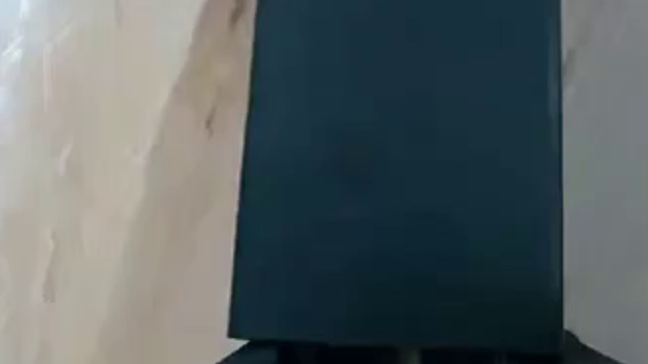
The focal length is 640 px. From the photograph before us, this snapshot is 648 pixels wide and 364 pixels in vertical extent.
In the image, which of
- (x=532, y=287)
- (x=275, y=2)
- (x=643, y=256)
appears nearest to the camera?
(x=532, y=287)

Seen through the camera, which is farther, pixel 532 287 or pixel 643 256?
pixel 643 256

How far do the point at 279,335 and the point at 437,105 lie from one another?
0.146 feet

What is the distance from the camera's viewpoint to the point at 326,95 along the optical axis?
0.355 feet

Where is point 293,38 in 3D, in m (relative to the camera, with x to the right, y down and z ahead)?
(-0.005, -0.024, 0.112)

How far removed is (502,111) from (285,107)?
3.5 cm

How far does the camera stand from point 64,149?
0.568 ft

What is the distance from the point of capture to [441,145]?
0.336ft

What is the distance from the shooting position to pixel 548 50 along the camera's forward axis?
10.4cm

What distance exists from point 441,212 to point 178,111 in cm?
9.4

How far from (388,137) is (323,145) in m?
0.011

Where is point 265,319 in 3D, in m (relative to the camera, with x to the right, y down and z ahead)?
(-0.009, 0.022, 0.099)

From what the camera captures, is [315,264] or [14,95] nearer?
[315,264]

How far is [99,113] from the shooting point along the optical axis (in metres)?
0.175

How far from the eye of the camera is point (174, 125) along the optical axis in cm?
17.1

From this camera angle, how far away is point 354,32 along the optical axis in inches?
4.34

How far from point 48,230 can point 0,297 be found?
0.068 ft

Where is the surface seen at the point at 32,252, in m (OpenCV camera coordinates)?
(-0.075, 0.018, 0.166)

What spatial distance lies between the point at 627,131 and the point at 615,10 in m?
0.032

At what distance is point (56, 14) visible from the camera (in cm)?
18.5

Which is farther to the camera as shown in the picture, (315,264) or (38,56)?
(38,56)

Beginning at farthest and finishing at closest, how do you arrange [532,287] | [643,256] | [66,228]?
1. [66,228]
2. [643,256]
3. [532,287]

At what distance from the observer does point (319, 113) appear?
0.108 m
